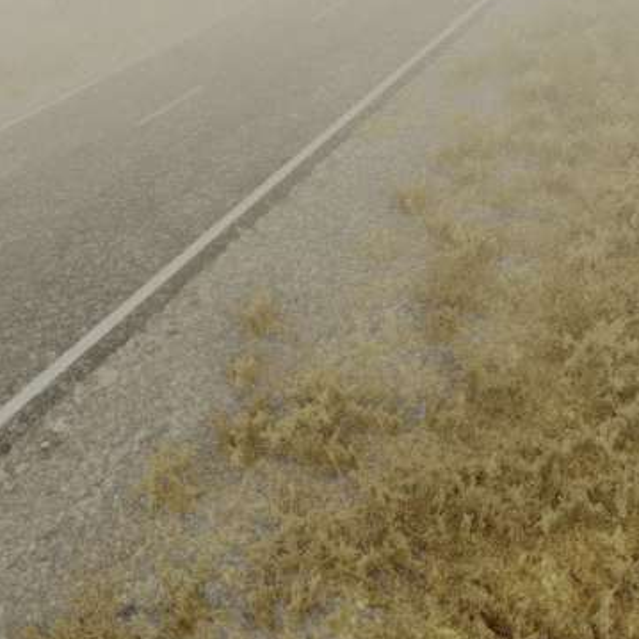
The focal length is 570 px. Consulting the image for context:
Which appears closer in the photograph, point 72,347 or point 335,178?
point 72,347

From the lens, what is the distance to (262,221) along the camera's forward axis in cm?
734

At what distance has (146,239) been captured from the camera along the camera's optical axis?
7183 millimetres

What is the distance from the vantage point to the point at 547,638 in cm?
342

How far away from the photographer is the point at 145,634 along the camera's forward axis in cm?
386

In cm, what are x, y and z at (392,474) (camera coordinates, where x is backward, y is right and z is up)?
(-439, 56, -117)

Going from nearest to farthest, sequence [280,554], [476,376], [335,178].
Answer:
[280,554], [476,376], [335,178]

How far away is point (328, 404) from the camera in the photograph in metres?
4.69

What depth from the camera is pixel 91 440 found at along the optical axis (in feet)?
17.0

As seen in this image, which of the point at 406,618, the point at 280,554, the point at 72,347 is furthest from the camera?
the point at 72,347

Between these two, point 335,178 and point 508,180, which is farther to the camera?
point 335,178

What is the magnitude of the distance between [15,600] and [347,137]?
708 cm

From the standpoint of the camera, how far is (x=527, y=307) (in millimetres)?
5509

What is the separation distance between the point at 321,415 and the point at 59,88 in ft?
43.1

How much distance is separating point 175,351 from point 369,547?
2.83 metres

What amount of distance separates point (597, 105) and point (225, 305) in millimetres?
5870

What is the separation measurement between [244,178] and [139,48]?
9899 millimetres

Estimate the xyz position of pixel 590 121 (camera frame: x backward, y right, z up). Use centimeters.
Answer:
(-731, 361, 264)

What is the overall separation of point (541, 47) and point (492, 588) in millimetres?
8897

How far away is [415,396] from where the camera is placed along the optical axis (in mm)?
4784

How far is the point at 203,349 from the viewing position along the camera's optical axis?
5.77m

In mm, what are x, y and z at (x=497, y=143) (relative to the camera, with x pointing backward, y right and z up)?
(-7335, 2363, 2346)

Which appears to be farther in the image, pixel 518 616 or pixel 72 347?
pixel 72 347
